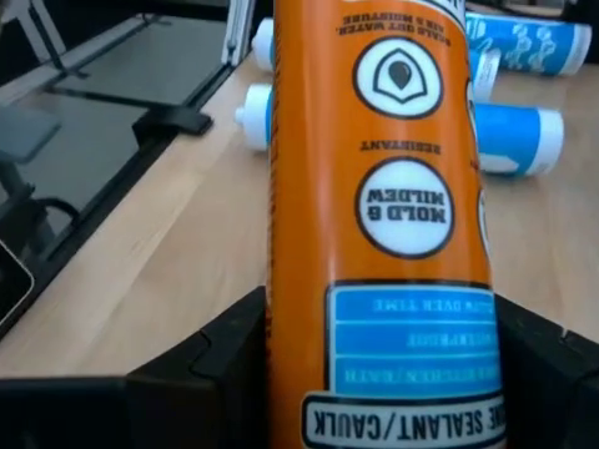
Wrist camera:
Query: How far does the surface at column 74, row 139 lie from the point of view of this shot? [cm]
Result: The depth is 176.3 cm.
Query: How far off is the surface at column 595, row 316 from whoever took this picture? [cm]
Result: I'd estimate 20.4 cm.
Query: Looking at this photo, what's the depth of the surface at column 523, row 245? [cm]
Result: Approximately 24.1 cm.
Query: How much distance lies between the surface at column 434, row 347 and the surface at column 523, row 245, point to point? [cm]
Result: About 21.3 cm, straight-line.
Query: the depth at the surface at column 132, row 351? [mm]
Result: Roughly 198 mm.
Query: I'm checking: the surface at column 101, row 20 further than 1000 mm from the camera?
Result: Yep.
